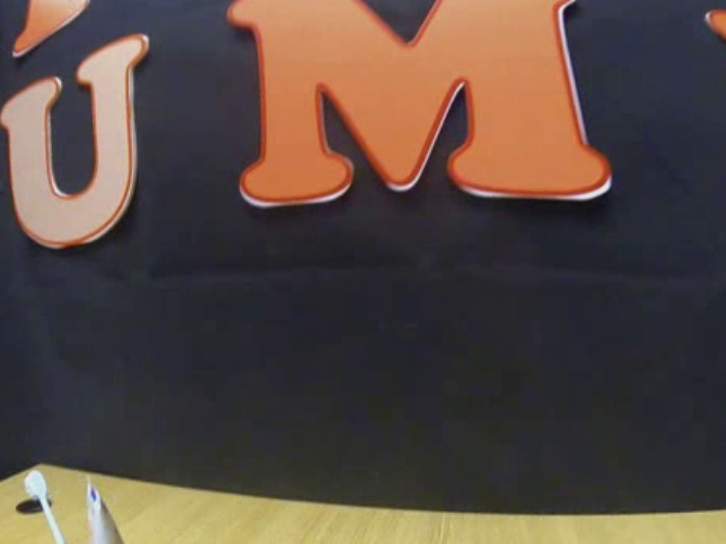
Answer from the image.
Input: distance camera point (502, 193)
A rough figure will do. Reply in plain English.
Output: About 46 centimetres.
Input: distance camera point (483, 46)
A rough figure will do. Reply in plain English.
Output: About 45 centimetres.
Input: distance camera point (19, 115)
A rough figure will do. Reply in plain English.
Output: About 60 centimetres.
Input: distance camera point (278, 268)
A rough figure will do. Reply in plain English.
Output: About 52 centimetres.
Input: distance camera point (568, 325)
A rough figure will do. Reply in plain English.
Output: About 46 centimetres.
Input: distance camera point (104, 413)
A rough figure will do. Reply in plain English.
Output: About 61 centimetres.
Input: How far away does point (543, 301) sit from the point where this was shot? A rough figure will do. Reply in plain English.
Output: I'd estimate 46 centimetres.
